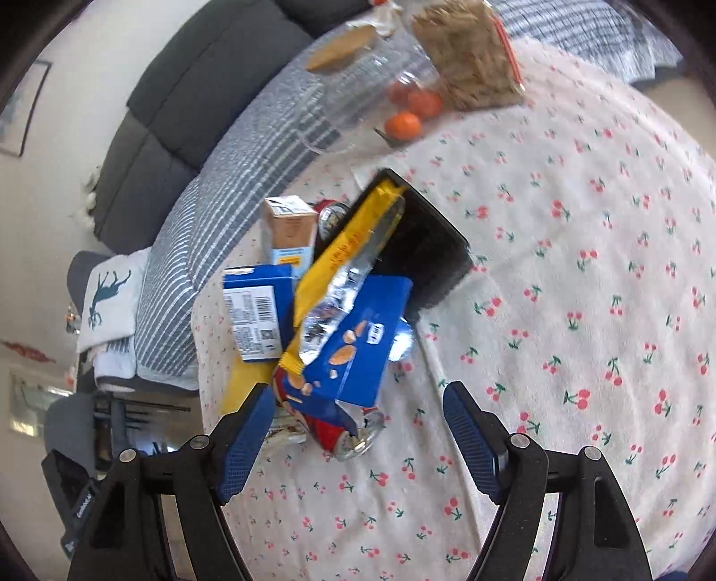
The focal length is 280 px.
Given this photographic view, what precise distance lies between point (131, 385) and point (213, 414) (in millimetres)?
815

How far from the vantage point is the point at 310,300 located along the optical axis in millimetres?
187

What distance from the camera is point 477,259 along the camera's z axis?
18.1 centimetres

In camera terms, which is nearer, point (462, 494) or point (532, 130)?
point (462, 494)

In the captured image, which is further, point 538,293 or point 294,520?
point 294,520

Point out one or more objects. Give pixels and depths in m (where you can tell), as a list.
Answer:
- cherry cloth [582,313]: 0.130 m
- yellow wrapper [354,242]
- crushed can [345,434]: 0.167 m
- blue box [358,349]: 0.165 m

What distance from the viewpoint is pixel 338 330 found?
0.173m

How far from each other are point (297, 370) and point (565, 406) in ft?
0.552

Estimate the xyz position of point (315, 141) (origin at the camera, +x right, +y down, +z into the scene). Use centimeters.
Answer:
(-6.3, -24.2, 32.7)

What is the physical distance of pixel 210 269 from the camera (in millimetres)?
470

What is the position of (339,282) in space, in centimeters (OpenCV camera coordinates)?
(-1.3, -1.9, 16.5)

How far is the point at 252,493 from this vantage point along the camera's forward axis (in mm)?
272

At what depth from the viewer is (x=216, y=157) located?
584 millimetres

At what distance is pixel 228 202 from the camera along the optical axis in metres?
0.406

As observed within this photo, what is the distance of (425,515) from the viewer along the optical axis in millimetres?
157

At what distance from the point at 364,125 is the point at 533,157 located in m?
0.167

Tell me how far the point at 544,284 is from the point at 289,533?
1.091 ft

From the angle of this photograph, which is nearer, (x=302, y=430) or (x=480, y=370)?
(x=480, y=370)
